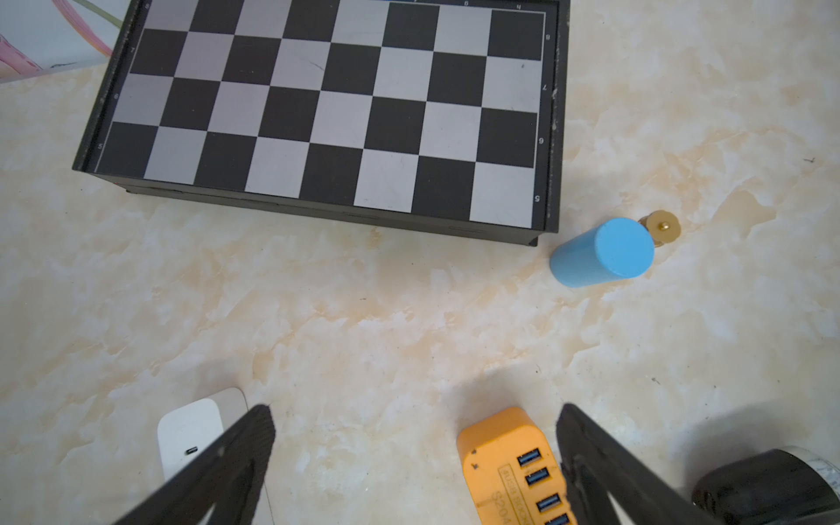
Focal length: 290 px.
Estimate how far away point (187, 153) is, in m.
0.194
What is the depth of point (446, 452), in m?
0.188
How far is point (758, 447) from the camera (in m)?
0.179
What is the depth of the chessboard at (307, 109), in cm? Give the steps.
True size ~ 31.3 cm
Opposite edges: (98, 99), (562, 122)
Size in the image = sqrt((562 - 98)**2 + (122 - 99)**2) = 465 px
Depth = focal length * true size / size in the image = 290 * 31.3 / 465 = 19.5 cm
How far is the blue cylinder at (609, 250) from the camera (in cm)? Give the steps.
True size ~ 5.8 cm
Opposite edges: (550, 261), (653, 243)
Size in the image = sqrt((653 - 550)**2 + (261 - 243)**2) = 105 px
Depth = focal length * true size / size in the image = 290 * 5.8 / 105 = 16.0 cm
